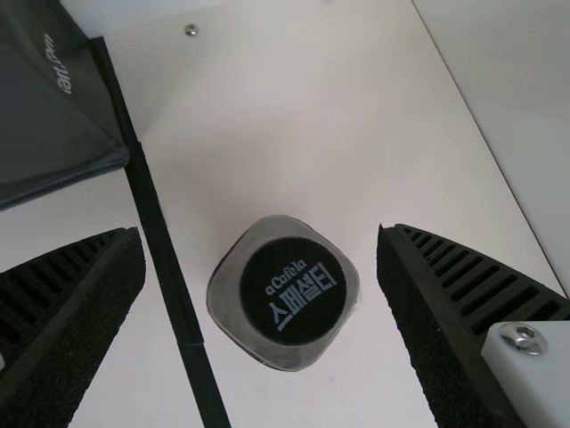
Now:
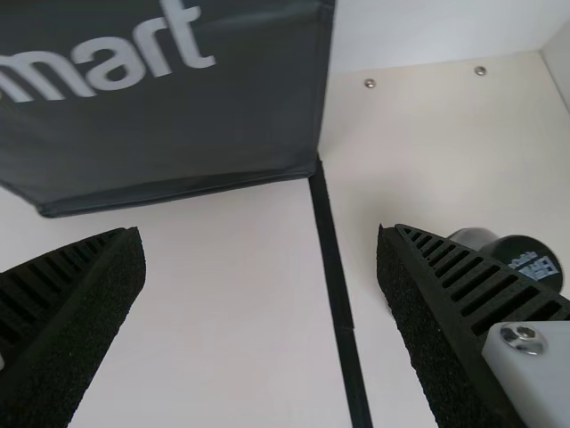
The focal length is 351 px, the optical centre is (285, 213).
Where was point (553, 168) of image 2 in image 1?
[416, 101]
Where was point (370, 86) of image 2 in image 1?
[191, 34]
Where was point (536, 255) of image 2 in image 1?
[305, 265]
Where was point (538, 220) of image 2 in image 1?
[404, 167]
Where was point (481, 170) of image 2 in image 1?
[336, 119]
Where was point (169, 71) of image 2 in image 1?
out of view
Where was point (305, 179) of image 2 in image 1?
[122, 170]
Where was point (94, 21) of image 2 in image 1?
out of view
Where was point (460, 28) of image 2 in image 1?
out of view
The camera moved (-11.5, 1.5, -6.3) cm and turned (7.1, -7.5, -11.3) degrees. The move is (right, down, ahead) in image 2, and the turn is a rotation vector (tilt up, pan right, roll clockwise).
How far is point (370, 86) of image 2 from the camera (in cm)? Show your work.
Match in image 1: (191, 34)
Lens distortion: small
Without the rotation = (191, 34) rotated by (-7.1, 7.5, 11.3) degrees = (272, 79)
Shift in x = 272 - 370 = -98 px
Pixels from centre = 272 - 285 = -13 px
Depth = (focal length * move right - pixels from centre * move ahead) / shift = (351 * (-11.5) - (-13) * (-6.3)) / (-98) = (-4036.5 - 81.9) / (-98) = -4118.4 / (-98) = 42.0 cm
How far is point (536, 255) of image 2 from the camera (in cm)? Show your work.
Match in image 1: (305, 265)
Lens distortion: small
Without the rotation = (305, 265) rotated by (-7.1, 7.5, 11.3) degrees = (337, 319)
Shift in x = 337 - 536 = -199 px
Pixels from centre = 337 - 285 = 52 px
Depth = (focal length * move right - pixels from centre * move ahead) / shift = (351 * (-11.5) - 52 * (-6.3)) / (-199) = (-4036.5 - (-327.6)) / (-199) = -3708.9 / (-199) = 18.6 cm
